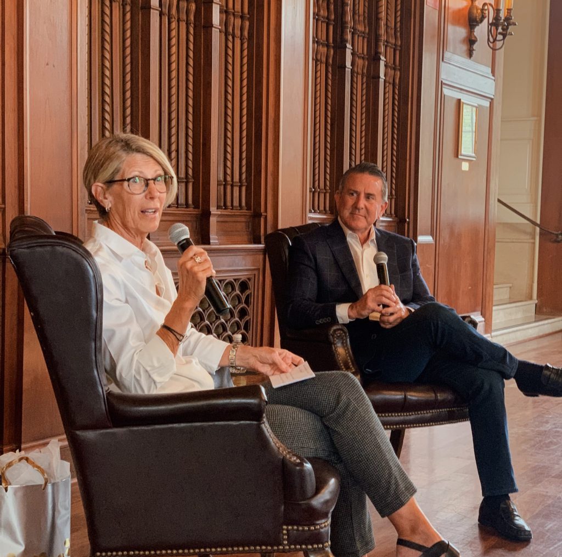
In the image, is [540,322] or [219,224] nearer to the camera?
[219,224]

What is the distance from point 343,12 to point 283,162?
46.1 inches

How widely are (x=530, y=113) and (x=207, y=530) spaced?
24.6 feet

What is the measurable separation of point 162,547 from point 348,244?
5.90 feet

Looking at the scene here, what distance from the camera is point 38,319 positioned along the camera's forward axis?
167cm

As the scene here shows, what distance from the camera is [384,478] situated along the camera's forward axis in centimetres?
211

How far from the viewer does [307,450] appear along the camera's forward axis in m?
2.08

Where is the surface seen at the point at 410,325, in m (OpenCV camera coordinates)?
(0.48, 0.18, 2.95)

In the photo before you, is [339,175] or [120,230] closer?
[120,230]

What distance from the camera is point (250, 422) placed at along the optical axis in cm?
174

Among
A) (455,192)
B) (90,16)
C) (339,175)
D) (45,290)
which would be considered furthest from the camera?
(455,192)

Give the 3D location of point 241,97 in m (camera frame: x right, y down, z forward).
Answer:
(-0.20, -0.93, 4.07)

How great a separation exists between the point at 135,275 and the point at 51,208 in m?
1.06

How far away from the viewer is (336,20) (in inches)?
185

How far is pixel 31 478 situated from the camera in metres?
2.02

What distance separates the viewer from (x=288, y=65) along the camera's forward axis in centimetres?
413

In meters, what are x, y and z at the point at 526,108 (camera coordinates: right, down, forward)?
(2.59, -1.79, 8.37)

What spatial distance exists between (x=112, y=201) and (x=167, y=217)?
152cm

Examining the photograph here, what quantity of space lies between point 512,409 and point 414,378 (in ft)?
6.04

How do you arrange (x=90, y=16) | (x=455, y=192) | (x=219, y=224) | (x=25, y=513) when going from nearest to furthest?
(x=25, y=513) < (x=90, y=16) < (x=219, y=224) < (x=455, y=192)

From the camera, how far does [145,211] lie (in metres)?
2.14

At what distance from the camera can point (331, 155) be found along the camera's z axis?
15.7ft

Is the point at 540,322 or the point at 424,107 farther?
the point at 540,322
